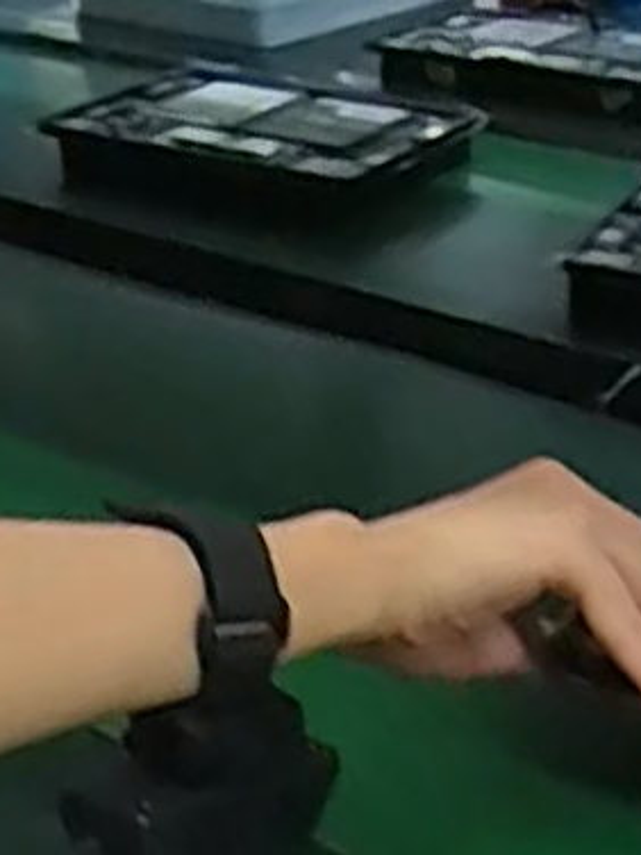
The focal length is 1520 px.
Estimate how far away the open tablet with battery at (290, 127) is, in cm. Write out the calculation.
Endpoints: (42, 119), (462, 155)
Physical span ~ 29.2 cm
Span in the image = sqrt((462 - 42)**2 + (155 - 119)**2) = 422 px
Distance from the camera = focal length * physical span / span in the image = 1520 * 29.2 / 422 = 105.2 cm
